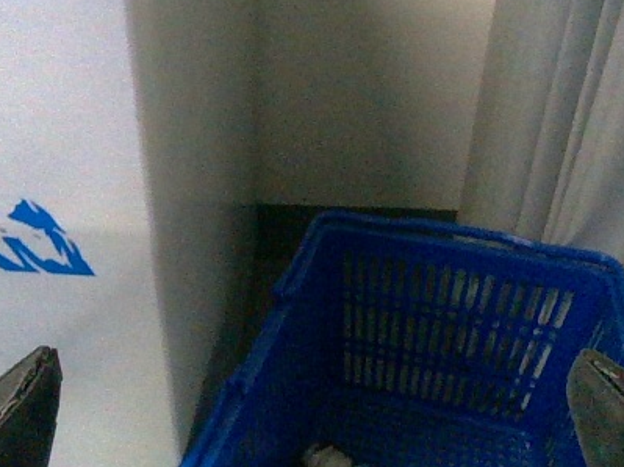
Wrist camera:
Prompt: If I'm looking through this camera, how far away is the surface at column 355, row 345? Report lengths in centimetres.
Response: The camera is 76 cm from the surface at column 355, row 345.

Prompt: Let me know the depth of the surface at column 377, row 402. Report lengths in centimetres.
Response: Depth: 76 cm.

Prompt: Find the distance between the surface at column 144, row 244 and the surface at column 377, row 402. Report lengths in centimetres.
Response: I get 49 cm.

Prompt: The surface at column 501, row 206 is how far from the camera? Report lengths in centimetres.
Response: The camera is 83 cm from the surface at column 501, row 206.

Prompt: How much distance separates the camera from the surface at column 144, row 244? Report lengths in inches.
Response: 13 in from the camera.

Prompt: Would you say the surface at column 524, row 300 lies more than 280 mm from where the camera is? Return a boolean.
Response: True

